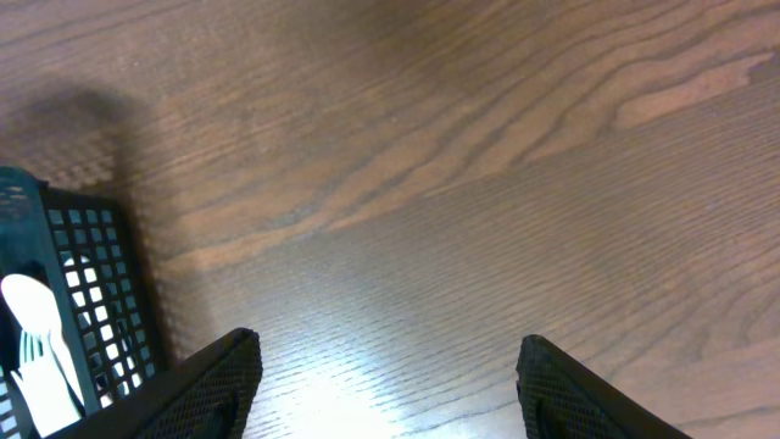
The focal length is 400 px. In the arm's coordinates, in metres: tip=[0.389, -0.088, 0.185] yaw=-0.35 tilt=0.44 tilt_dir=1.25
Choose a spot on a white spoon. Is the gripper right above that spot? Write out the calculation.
White spoon: at (28, 294)
Spot straight below the gripper: (390, 267)
Offset right in the picture ≈ -0.261 m
Offset up in the picture ≈ -0.021 m
Picture right, in the arm's axes = (cos(yaw), sin(yaw)) = (cos(-0.35), sin(-0.35)) = (0.939, -0.343)
Picture up, in the arm's axes = (-sin(yaw), cos(yaw)) = (0.343, 0.939)
Move = offset right × picture right + offset up × picture up = -0.261 × (0.939, -0.343) + (-0.021) × (0.343, 0.939) = (-0.252, 0.070) m
New position = tip + move = (0.389, -0.088) + (-0.252, 0.070) = (0.137, -0.018) m
Length of the move = √((-0.252)² + 0.070²) = 0.262 m
Lined up (within 0.02 m)? 0.262 ≥ 0.02, so no
